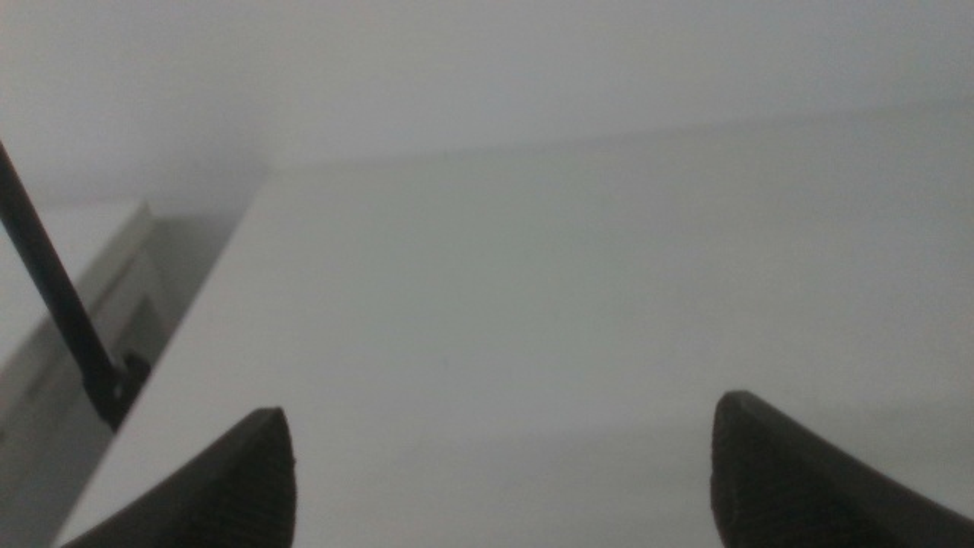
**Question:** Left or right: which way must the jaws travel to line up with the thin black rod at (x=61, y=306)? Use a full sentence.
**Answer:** With respect to the fingers, the thin black rod at (x=61, y=306) is located on the left.

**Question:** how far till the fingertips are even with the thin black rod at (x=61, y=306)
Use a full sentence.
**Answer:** Only counting the approach direction, the thin black rod at (x=61, y=306) is forward of the fingertip plane by 30.2 cm.

